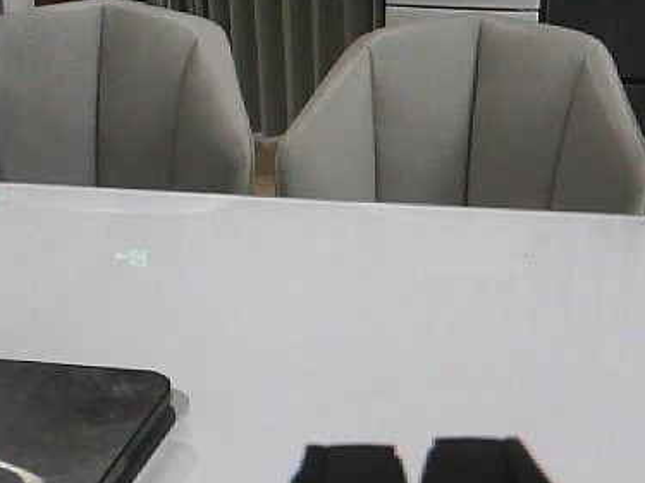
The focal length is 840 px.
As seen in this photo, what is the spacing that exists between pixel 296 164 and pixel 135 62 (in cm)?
29.4

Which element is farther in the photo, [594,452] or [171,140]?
[171,140]

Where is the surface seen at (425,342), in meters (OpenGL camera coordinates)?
(0.072, -0.071, -0.587)

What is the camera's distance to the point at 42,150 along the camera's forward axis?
1.249 m

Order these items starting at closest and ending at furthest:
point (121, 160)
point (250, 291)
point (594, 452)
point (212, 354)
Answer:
point (594, 452) < point (212, 354) < point (250, 291) < point (121, 160)

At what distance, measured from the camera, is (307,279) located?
0.703 meters

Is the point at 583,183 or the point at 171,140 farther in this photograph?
the point at 171,140

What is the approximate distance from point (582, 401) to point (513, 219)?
1.144ft

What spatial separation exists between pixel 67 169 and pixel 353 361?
814 millimetres

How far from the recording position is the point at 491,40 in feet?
3.802

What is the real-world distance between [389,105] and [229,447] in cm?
76.5

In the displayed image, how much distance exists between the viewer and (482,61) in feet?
3.806

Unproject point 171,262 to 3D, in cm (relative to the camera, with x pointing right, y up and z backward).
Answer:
(-12.9, -1.8, -74.1)

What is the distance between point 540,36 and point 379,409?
77.6 cm

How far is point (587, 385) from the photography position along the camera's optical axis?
528 millimetres

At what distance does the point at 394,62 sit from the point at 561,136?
25.0cm

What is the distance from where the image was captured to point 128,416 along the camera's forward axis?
0.434 meters

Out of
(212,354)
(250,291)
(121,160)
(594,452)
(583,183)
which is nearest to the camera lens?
(594,452)

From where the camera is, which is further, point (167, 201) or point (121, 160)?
point (121, 160)

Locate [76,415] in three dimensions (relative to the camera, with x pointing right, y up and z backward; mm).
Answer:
(-123, -88, -438)

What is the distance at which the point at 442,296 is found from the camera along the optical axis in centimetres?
66.3

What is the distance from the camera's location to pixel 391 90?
1161 millimetres

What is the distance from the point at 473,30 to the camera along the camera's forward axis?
1.175 metres
